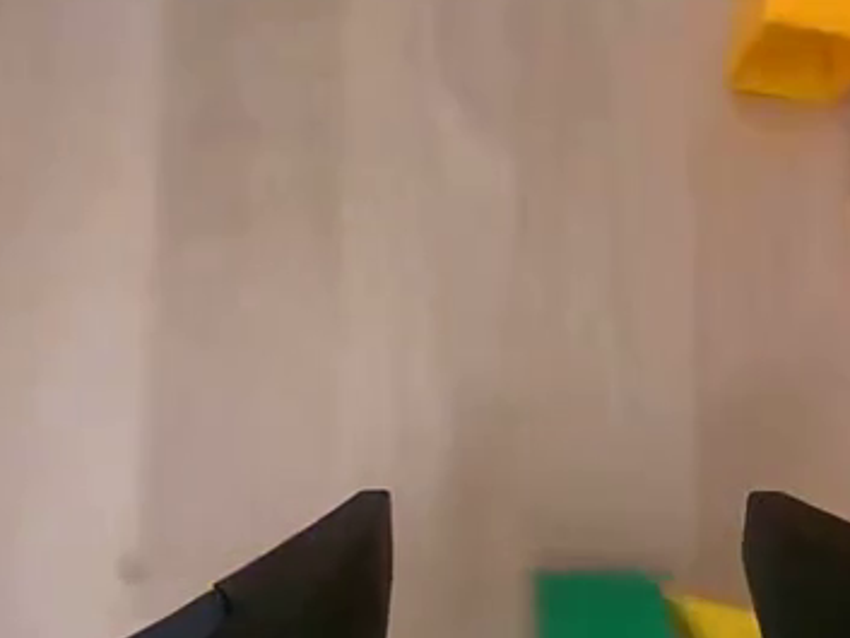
Suppose the image is cut in two down the middle and only the left piece is saved. Is the yellow block near (723, 627) in the saved piece?
Answer:
No.
For someone looking through this camera's viewfinder, is the yellow block near (723, 627) on their right or left?
Answer:
Right.
If the robot turned its wrist camera as little as possible so that the small green block near (600, 610) just slipped out of view, would it turn left or right?
Answer:
Left.
